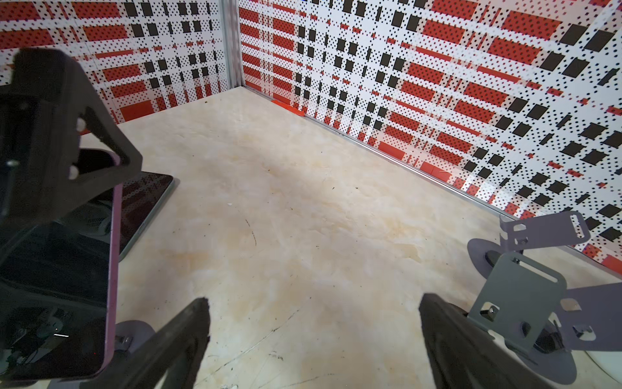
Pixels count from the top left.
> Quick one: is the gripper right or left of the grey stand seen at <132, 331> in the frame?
right
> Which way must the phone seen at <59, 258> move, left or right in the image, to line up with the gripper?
right
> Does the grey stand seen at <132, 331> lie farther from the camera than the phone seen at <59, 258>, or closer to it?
farther
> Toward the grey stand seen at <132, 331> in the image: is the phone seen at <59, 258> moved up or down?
down
